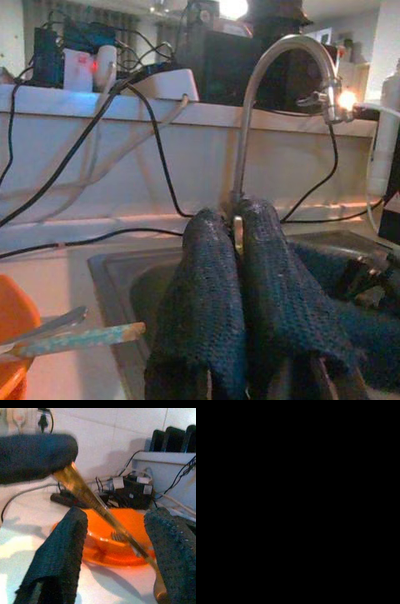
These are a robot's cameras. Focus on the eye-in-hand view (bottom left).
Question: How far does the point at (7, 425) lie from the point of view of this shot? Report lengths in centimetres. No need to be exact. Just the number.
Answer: 58

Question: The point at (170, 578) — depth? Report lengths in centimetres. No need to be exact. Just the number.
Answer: 7

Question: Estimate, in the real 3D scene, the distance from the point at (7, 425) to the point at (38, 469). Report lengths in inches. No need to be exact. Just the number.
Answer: 24

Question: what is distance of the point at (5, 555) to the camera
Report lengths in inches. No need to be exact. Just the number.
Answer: 10

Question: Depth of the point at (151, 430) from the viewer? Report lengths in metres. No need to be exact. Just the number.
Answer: 0.78

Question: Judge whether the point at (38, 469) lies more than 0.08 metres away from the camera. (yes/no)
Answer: yes

